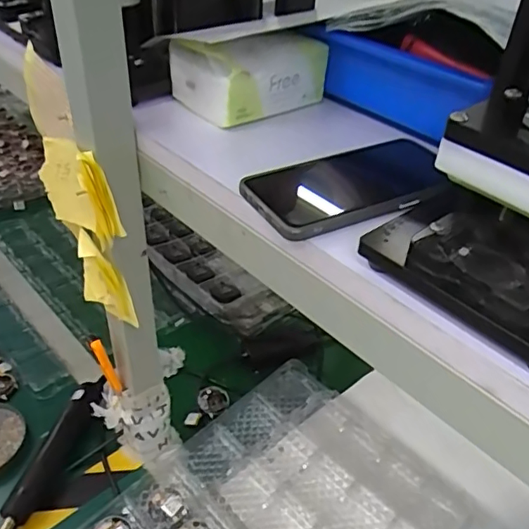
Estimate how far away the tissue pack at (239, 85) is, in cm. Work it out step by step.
Edges: (171, 84), (326, 73)
True size ≈ 13.8 cm
Size in pixels = √((326 - 171)² + (84 - 73)²) = 155 px
Focal length ≈ 560 px
Depth = focal length × true size / size in pixels = 560 × 13.8 / 155 = 49.9 cm
